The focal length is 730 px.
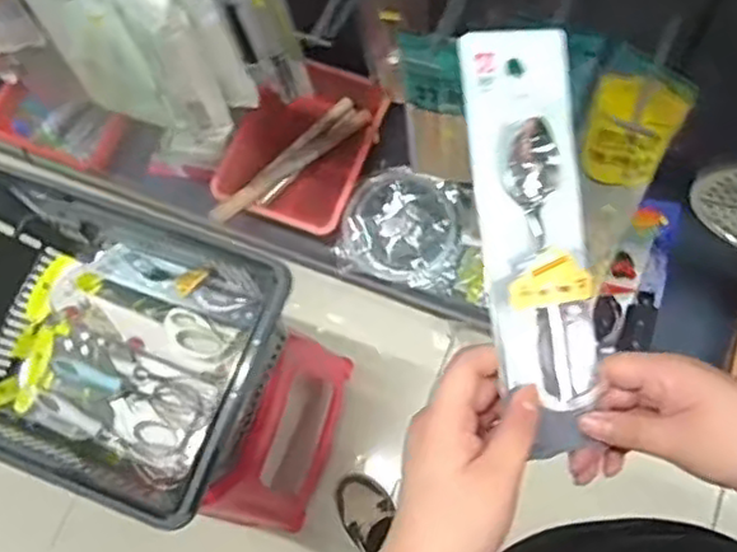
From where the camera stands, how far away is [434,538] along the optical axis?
0.389 meters

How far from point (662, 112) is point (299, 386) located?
2.852 feet

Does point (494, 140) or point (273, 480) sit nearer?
point (494, 140)

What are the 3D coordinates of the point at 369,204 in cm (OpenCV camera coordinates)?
(0.5, -13.9, 142.1)

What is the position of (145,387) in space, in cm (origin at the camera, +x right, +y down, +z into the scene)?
(-27.7, 14.0, 93.6)

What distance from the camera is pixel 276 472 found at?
1352 mm

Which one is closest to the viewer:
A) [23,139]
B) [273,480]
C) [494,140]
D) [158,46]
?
[494,140]

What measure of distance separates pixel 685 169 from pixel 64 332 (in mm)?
983

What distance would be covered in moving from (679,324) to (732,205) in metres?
0.504

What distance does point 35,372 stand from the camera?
975mm

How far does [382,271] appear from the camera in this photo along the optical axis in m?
1.397

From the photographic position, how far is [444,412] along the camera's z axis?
40.7 centimetres

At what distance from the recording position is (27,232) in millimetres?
1062

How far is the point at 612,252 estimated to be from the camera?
4.360 ft

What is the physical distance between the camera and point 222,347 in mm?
947

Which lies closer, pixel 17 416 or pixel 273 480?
pixel 17 416

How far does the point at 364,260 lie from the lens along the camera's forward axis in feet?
4.625

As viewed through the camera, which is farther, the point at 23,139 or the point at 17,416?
the point at 23,139

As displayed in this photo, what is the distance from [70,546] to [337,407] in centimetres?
71.9

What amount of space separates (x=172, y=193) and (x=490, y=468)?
134.2 centimetres

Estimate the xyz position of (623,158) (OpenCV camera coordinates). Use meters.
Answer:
(0.299, -0.138, 0.840)

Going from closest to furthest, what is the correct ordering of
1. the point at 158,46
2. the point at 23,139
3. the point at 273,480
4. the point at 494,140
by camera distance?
the point at 494,140 → the point at 158,46 → the point at 273,480 → the point at 23,139

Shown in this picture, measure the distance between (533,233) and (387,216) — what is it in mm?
1000
